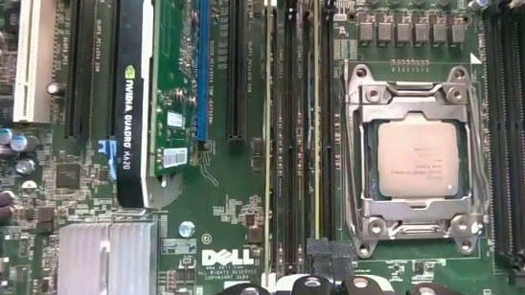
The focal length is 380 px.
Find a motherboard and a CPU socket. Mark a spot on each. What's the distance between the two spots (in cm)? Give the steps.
Motherboard: pixel (239, 96), depth ≈ 19.9 cm
CPU socket: pixel (414, 177), depth ≈ 20.0 cm
Offset across the image ≈ 10.1 cm
Depth offset = 20.0 − 19.9 = 0.1 cm
Straight-line distance = √(offset across the image² + depth offset²) = √(10.1² + 0.1²) = 10.1 cm
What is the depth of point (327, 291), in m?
0.112
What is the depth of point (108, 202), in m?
0.196
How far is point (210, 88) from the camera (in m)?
0.204
